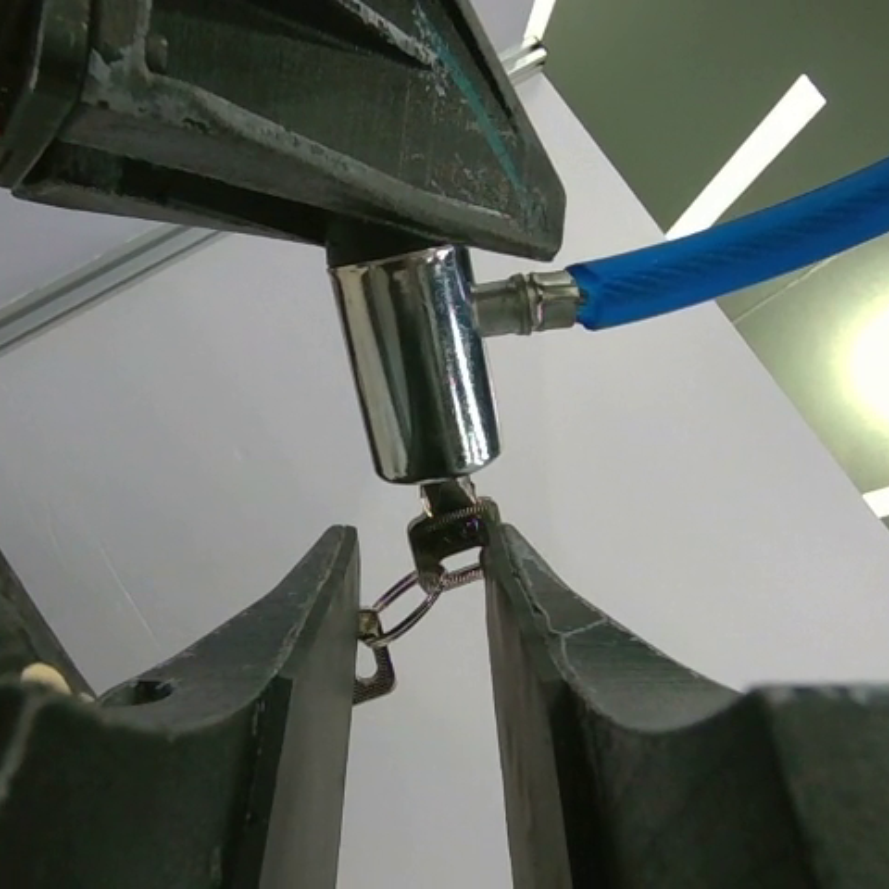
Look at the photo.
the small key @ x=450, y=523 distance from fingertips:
9 millimetres
